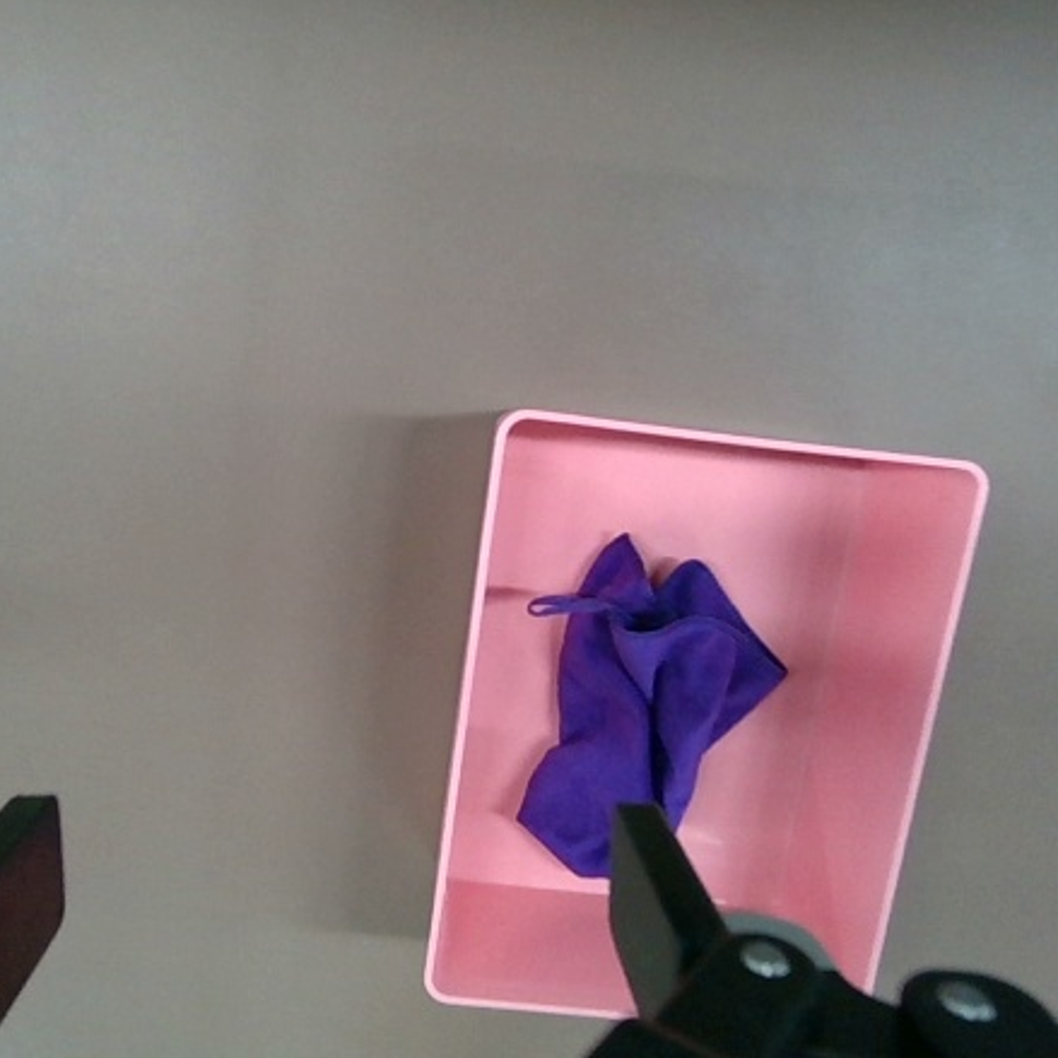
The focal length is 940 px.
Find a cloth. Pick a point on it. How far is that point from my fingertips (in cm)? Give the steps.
Where the fingertips would meet: at (347, 822), depth ~ 16.4 cm
Cloth: at (661, 666), depth ~ 52.9 cm
Ahead = object depth - fingertip depth = 52.9 - 16.4 = 36.5 cm
Right of the fingertips ~ 15.5 cm
Down from the fingertips ~ 4.4 cm
Straight-line distance = sqrt(ahead**2 + right**2 + down**2) = sqrt(36.5**2 + 15.5**2 + 4.4**2) = 39.9 cm
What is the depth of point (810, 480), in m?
0.552
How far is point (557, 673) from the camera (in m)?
0.567
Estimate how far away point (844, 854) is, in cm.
53.4
